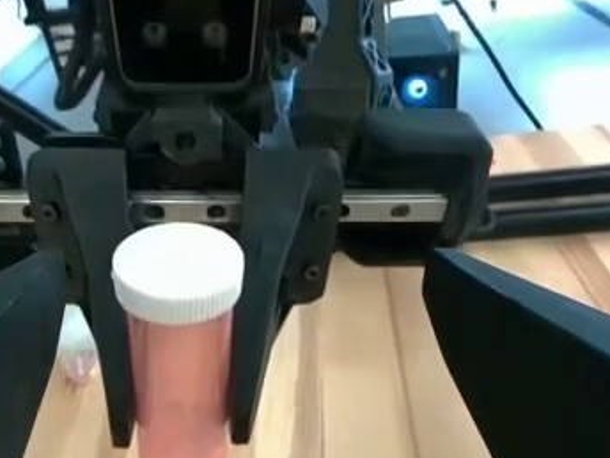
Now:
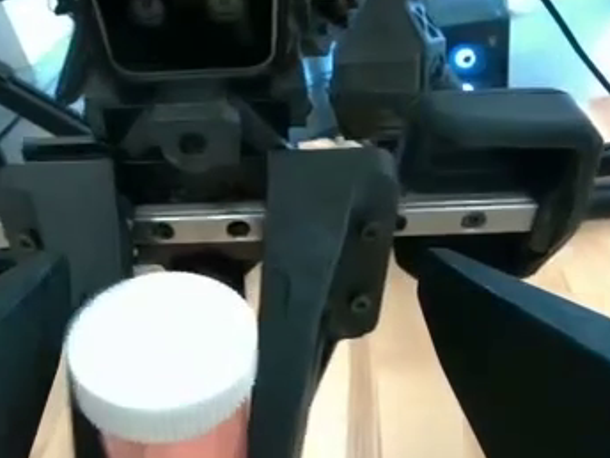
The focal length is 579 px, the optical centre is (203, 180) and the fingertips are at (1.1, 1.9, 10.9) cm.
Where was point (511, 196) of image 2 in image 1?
[428, 192]
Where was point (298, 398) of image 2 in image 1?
[264, 337]
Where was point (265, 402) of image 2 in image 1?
[242, 333]
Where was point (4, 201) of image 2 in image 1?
[34, 179]
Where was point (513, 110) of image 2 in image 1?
[430, 125]
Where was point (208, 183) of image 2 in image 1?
[193, 175]
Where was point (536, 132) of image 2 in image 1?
[445, 141]
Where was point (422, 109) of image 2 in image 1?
[364, 122]
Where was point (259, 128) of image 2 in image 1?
[237, 132]
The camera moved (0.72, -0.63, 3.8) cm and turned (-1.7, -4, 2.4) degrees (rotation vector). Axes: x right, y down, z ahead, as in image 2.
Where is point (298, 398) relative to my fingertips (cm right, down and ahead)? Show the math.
In image 1: (264, 337)
Lens distortion: small
Corrected for the turn = (264, 337) rotated by (1.7, 4, -2.4) degrees = (311, 317)
Disparity in y = 317 − 398 = -81 px
Pixels from centre = 317 − 180 = 137 px
Depth = (focal length × move down − pixels from centre × move ahead) ÷ disparity = (579 × (-0.63) − 137 × 3.8) ÷ (-81) = (-364.77 − 520.6) ÷ (-81) = -885.37 ÷ (-81) = 10.9 cm
Right of the camera = (x − centre x) × depth ÷ focal length = (298 − 203) × 10.9 ÷ 579 = 1.8 cm
Down from the camera = (y − centre y) × depth ÷ focal length = (398 − 180) × 10.9 ÷ 579 = 4.1 cm
Offset = (right, down, depth) − fingertips = (1.8, 4.1, 10.9) − (1.1, 1.9, 10.9) = (0.7, 2.2, 0.0) cm
Between the fingers? no
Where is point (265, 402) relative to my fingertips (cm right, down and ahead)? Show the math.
In image 1: (242, 333)
Lens distortion: small
Corrected for the turn = (242, 333) rotated by (1.7, 4, -2.4) degrees = (288, 313)
Disparity in y = 313 − 402 = -89 px
Pixels from centre = 313 − 180 = 133 px
Depth = (focal length × move down − pixels from centre × move ahead) ÷ disparity = (579 × (-0.63) − 133 × 3.8) ÷ (-89) = (-364.77 − 505.4) ÷ (-89) = -870.17 ÷ (-89) = 9.8 cm
Right of the camera = (x − centre x) × depth ÷ focal length = (265 − 203) × 9.8 ÷ 579 = 1.0 cm
Down from the camera = (y − centre y) × depth ÷ focal length = (402 − 180) × 9.8 ÷ 579 = 3.8 cm
Offset = (right, down, depth) − fingertips = (1.0, 3.8, 9.8) − (1.1, 1.9, 10.9) = (-0.1, 1.9, -1.1) cm
Between the fingers? maybe
